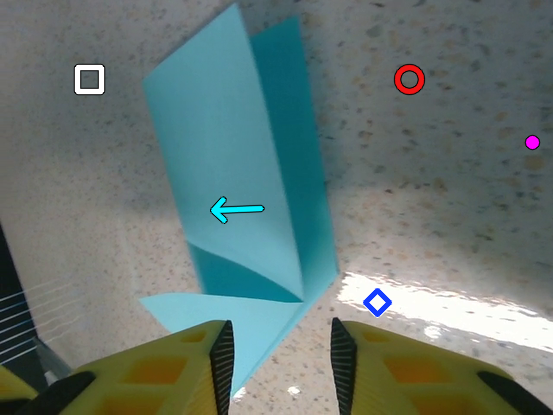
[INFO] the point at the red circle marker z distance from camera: 4.0 inches
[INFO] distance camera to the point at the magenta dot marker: 3.4 inches
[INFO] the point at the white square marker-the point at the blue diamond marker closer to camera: The point at the blue diamond marker
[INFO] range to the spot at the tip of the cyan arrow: 7.0 inches
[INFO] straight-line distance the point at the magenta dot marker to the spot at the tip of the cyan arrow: 5.4 inches
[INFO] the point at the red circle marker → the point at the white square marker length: 8.6 inches
